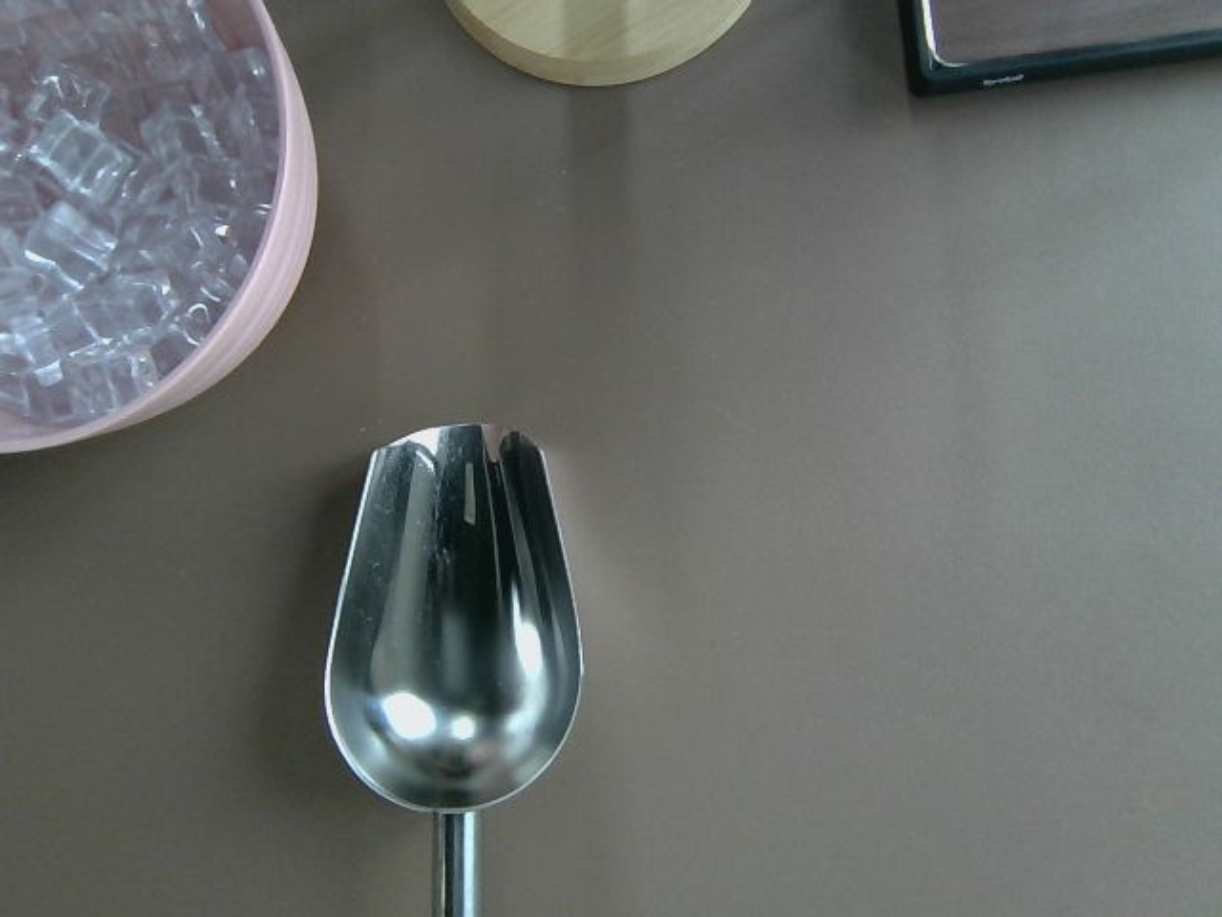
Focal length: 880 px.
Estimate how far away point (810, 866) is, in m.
0.36
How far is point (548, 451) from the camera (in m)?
0.37
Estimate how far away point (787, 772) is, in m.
0.36
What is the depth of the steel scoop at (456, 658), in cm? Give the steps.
Actual size ≈ 15.1 cm
Opposite edges: (432, 817), (492, 428)
Size in the image = √((492 - 432)² + (817 - 428)²) = 394 px
Depth = focal length × actual size / size in the image = 880 × 15.1 / 394 = 33.7 cm
